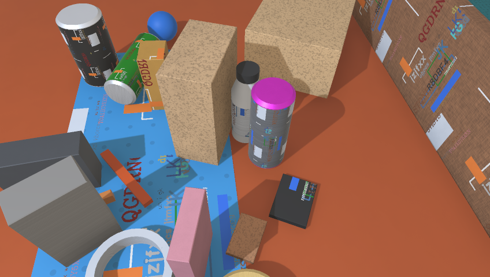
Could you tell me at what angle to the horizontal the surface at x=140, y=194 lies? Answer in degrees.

0

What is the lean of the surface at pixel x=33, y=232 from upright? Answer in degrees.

0

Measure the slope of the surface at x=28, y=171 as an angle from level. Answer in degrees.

90

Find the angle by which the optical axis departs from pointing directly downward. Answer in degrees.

37

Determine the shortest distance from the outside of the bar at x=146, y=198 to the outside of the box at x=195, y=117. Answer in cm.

7

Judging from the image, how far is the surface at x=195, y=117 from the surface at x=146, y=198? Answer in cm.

13

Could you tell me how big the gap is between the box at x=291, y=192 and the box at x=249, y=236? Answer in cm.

1

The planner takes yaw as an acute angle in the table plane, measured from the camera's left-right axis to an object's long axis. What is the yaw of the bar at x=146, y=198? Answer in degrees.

46

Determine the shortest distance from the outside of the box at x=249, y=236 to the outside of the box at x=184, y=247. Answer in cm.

2

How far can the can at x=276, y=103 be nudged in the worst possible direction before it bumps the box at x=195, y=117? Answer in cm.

4

